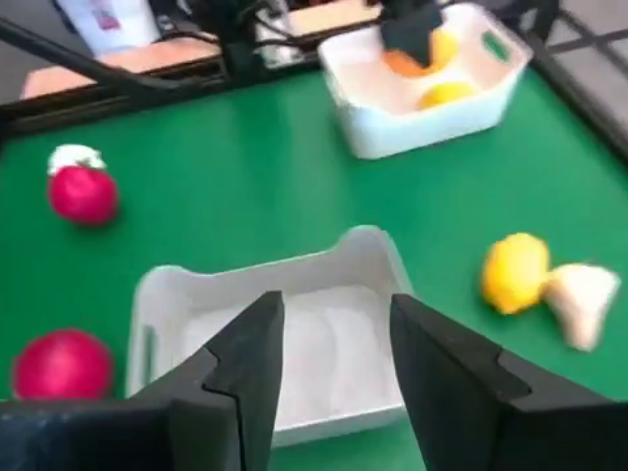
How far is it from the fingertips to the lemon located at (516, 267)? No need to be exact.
Approximately 0.28 meters
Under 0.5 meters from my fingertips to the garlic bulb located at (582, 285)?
Yep
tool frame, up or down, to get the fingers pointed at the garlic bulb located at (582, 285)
Down
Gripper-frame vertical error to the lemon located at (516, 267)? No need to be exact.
0.08 meters down
